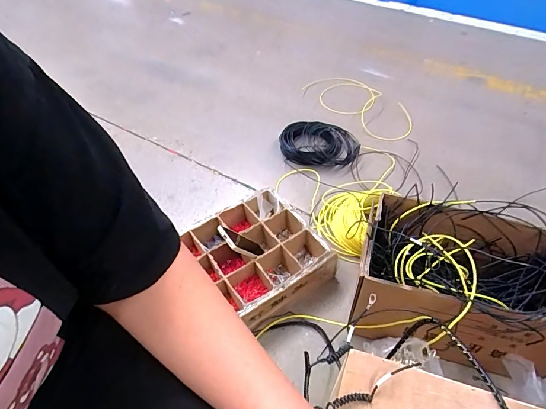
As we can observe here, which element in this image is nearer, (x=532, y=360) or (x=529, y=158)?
(x=532, y=360)

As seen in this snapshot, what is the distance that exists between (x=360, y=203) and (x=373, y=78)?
33.44 inches

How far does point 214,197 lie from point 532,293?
0.820 m

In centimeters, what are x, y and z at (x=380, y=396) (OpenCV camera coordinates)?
(12.9, 23.2, 39.4)

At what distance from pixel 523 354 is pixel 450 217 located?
27.4cm

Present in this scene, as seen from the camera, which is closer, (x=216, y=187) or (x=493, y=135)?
(x=216, y=187)

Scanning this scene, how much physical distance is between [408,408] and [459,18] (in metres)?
2.125

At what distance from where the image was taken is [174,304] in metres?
0.285

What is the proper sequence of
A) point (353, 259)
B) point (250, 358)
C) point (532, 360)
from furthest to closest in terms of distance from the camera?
point (353, 259), point (532, 360), point (250, 358)

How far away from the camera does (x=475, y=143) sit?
3.822 ft

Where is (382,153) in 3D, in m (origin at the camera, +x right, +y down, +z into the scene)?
(0.368, -0.172, 1.136)

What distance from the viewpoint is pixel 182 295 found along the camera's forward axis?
0.288m

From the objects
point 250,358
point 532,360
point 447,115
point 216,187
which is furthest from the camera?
point 447,115

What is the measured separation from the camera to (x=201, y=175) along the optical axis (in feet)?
3.596

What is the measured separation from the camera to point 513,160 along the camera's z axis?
3.627ft

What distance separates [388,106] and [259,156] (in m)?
0.551

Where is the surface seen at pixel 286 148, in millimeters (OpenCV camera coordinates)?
(45, -181, 1116)

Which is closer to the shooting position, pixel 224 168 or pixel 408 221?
pixel 408 221

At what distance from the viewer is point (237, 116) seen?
1.266 m

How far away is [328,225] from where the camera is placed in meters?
0.951

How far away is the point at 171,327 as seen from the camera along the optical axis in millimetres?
284

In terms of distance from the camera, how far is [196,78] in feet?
4.914

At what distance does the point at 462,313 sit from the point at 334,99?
1.021 metres
